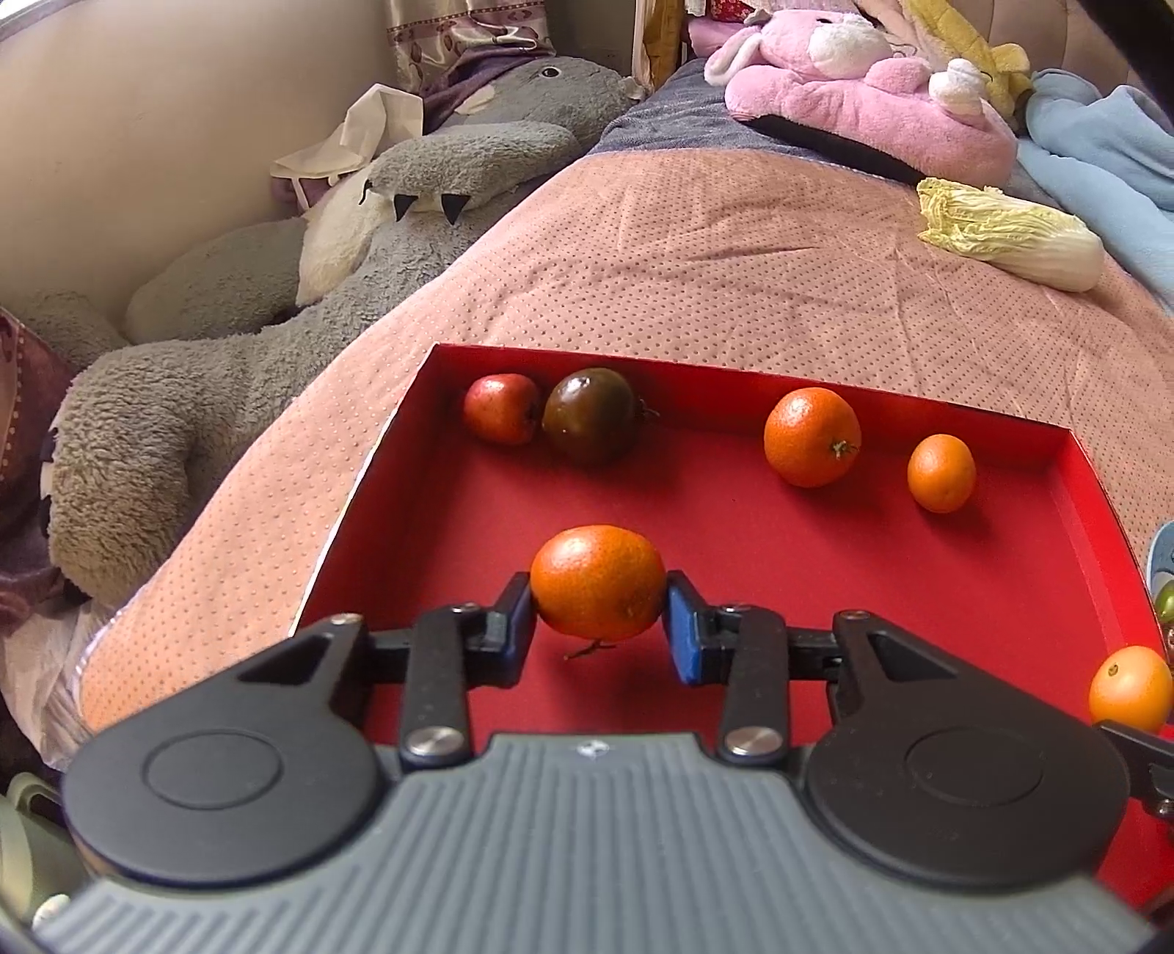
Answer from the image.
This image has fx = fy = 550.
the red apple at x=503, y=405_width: 0.032 m
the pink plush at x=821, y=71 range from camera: 0.482 m
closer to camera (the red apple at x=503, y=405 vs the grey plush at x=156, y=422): the red apple
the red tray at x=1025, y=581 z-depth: 0.185 m
